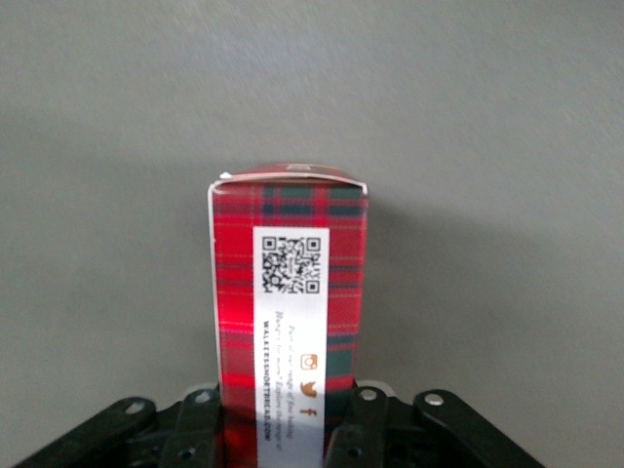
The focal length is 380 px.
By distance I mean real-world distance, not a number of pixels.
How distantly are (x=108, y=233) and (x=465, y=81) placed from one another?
7.46 inches

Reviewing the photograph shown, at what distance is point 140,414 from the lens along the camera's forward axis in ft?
0.342

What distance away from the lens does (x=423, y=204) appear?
190 mm

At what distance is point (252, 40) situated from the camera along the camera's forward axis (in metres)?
0.170

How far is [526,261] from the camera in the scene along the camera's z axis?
19.8 cm

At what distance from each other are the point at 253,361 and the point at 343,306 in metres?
0.031

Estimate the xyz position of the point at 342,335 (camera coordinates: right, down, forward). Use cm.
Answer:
(0.8, 2.8, 10.9)

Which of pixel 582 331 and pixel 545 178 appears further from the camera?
pixel 582 331

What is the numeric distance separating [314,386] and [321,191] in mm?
58

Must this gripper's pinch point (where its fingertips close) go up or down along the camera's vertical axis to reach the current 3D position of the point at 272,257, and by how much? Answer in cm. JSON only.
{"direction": "up", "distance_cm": 4.7}

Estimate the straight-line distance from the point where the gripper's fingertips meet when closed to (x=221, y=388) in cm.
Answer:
5.3

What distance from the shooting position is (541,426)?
8.78 inches

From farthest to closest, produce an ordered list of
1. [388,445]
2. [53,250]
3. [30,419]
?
[30,419] → [53,250] → [388,445]

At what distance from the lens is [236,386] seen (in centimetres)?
11.3

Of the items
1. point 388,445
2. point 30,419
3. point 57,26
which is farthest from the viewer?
point 30,419

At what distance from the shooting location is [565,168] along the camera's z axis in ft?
0.611

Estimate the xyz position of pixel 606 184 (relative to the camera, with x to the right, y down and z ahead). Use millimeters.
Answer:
(147, -27, 188)

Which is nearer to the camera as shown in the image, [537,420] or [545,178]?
[545,178]

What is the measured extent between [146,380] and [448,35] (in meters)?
0.236

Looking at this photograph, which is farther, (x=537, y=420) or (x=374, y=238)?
(x=537, y=420)

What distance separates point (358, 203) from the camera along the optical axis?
100 mm

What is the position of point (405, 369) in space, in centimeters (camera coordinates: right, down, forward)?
(5.1, 7.3, 21.3)

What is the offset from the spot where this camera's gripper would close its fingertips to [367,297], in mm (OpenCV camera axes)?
(40, -21, 39)

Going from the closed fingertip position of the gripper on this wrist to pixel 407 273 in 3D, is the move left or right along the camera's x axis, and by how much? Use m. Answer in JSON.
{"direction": "right", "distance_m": 0.061}

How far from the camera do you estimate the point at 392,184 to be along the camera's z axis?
0.187m

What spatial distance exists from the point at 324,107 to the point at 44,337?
0.194 m

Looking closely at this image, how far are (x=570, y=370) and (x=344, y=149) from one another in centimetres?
17.9
